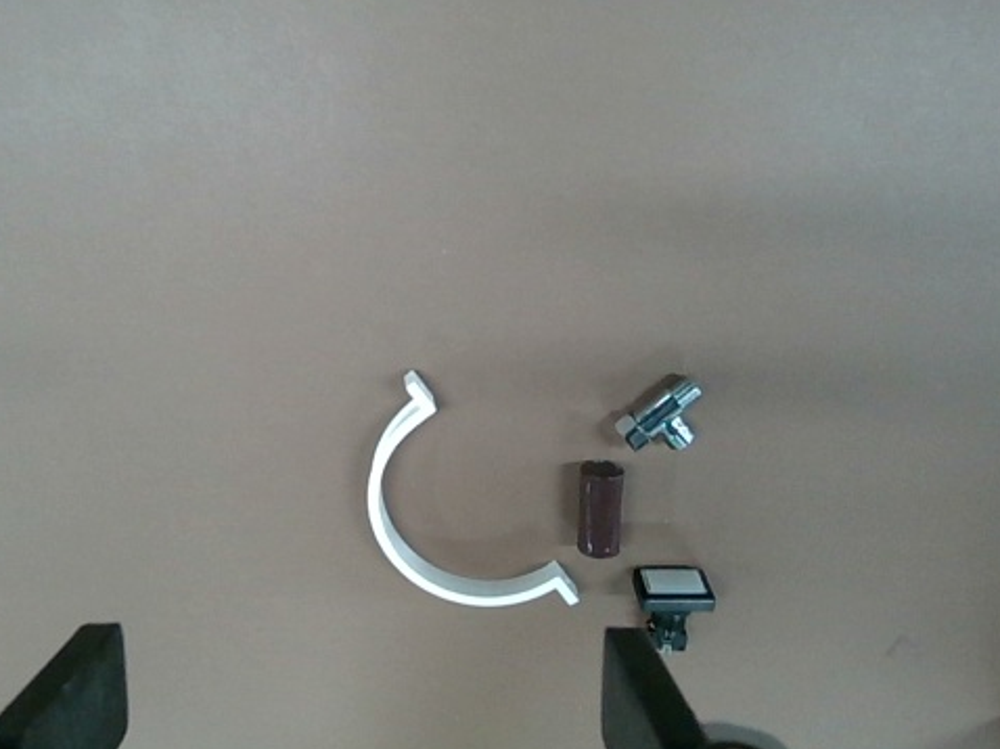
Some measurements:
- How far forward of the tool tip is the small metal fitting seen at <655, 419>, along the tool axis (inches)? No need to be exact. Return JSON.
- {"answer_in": 15}
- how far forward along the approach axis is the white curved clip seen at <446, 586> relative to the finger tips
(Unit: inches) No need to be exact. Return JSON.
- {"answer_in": 16}
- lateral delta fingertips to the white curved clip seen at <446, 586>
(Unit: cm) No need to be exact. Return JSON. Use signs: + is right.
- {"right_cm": 3}
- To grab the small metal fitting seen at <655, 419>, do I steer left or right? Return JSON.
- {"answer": "right"}
